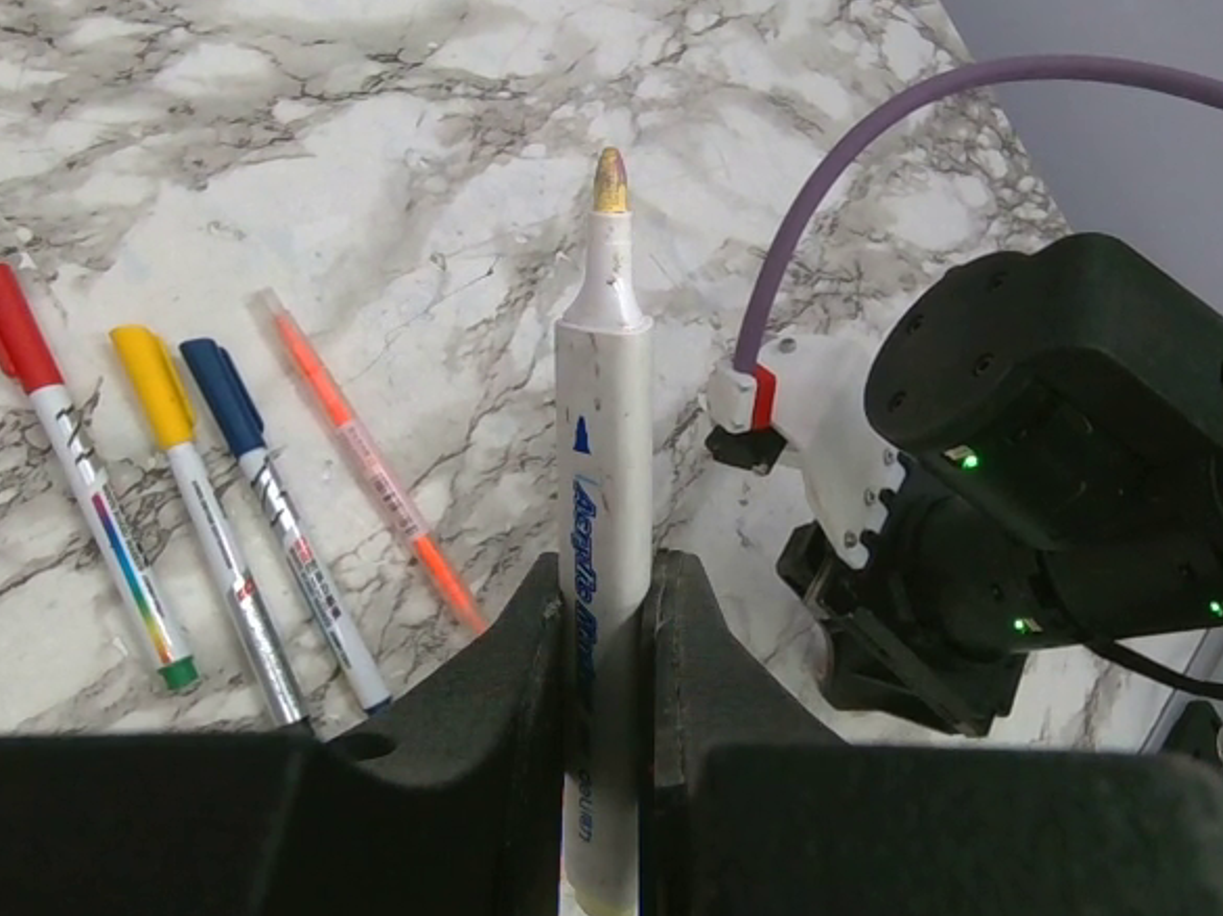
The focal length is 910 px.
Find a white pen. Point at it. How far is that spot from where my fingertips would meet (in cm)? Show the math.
Where the fingertips would meet: at (616, 574), depth ~ 14.9 cm
White pen: at (605, 325), depth ~ 10.6 cm
Ahead = object depth - fingertip depth = 10.6 - 14.9 = -4.3 cm
Right of the fingertips ~ 0.1 cm
Down from the fingertips ~ -3.4 cm
Total distance = sqrt(ahead**2 + right**2 + down**2) = sqrt((-4.3)**2 + 0.1**2 + (-3.4)**2) = 5.5 cm
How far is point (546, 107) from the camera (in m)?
0.42
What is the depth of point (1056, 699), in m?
0.50
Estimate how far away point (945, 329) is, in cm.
23.0
